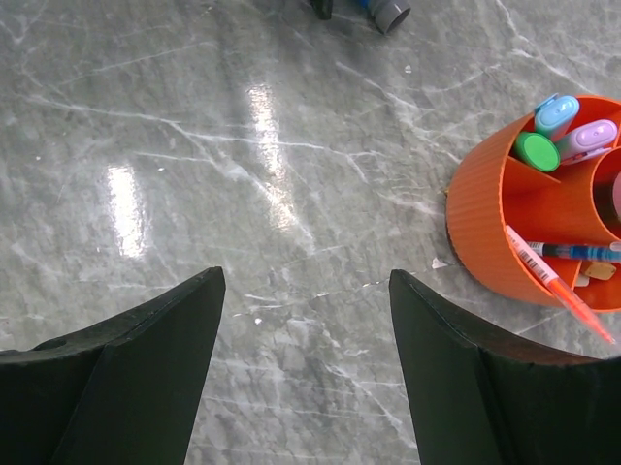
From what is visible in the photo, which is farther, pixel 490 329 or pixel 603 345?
pixel 603 345

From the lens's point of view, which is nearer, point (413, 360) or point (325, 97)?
point (413, 360)

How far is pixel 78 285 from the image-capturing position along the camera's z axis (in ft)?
0.93

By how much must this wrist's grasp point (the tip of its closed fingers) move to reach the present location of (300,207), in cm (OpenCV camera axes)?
(-0.9, -3.7, 16.7)

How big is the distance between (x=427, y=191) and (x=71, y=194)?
0.29 meters

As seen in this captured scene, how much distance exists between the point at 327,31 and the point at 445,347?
1.058ft

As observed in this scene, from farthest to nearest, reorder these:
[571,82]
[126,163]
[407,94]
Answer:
1. [571,82]
2. [407,94]
3. [126,163]

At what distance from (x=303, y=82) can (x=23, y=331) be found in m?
0.29

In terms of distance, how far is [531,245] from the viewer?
0.27 m

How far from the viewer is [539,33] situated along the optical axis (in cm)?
37.0

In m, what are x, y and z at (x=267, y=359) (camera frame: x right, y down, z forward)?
(-0.040, 0.103, 0.302)

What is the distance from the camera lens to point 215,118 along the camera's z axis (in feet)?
1.02

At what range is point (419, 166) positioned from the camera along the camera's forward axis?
1.106ft

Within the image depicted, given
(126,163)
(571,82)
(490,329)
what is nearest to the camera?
(490,329)

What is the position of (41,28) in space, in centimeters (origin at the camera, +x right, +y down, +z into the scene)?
(-21.6, -15.8, 29.6)

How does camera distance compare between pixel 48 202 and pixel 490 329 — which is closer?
pixel 490 329

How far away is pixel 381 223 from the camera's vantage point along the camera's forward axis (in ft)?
1.07

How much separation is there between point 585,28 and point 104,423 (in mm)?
498

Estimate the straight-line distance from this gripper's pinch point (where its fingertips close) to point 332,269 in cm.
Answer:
16.9

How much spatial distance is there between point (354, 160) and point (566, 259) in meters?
0.17

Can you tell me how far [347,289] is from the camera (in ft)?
1.04

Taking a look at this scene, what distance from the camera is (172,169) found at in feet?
0.99

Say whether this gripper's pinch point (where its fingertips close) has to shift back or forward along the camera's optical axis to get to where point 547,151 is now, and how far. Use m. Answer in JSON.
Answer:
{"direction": "forward", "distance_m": 0.073}

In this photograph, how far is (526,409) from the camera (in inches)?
2.07

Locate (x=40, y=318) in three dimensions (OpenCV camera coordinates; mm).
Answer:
(-204, 65, 278)

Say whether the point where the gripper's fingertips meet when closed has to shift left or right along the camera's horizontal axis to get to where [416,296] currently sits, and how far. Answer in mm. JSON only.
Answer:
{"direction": "right", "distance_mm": 34}

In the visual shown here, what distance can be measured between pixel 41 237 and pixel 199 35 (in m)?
0.20
